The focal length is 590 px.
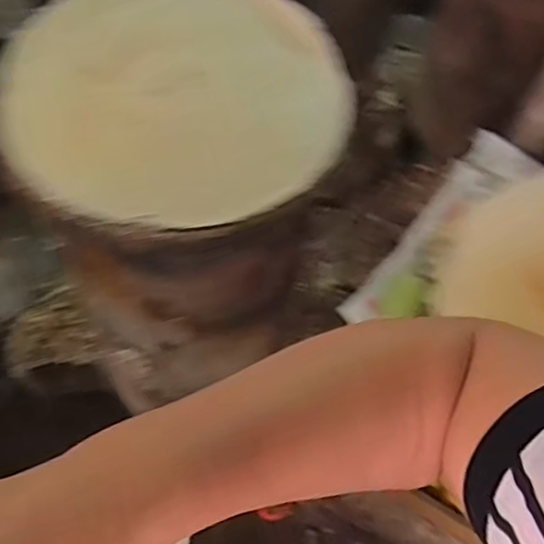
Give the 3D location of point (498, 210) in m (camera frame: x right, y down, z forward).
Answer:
(0.293, -0.079, 0.779)

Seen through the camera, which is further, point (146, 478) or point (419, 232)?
point (419, 232)

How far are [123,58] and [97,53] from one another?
0.027m

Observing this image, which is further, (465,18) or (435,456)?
(465,18)

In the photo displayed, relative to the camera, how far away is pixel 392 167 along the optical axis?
4.667ft

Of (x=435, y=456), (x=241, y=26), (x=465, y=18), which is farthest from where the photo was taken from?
(x=465, y=18)

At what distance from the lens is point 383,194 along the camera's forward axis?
143.2 centimetres

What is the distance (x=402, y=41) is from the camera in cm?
156.1

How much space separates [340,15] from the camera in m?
1.247

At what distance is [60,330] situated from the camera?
3.425 ft

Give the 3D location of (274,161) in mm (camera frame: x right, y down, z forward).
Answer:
(2, -121, 648)

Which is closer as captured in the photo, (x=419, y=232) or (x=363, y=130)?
(x=419, y=232)

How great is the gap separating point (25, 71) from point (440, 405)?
0.536 metres

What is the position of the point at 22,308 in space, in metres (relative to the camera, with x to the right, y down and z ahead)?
(-0.441, 0.064, 1.020)

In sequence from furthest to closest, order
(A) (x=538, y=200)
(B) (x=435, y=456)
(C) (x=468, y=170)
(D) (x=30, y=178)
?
(C) (x=468, y=170), (A) (x=538, y=200), (D) (x=30, y=178), (B) (x=435, y=456)

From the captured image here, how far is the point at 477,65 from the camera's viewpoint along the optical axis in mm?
1077

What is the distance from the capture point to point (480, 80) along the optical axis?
1086 mm

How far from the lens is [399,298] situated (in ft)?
2.369

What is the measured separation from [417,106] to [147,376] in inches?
35.00

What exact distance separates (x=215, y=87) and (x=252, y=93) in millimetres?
41

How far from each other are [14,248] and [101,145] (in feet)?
1.298

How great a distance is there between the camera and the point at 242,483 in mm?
209

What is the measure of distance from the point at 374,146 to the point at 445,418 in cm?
122.3
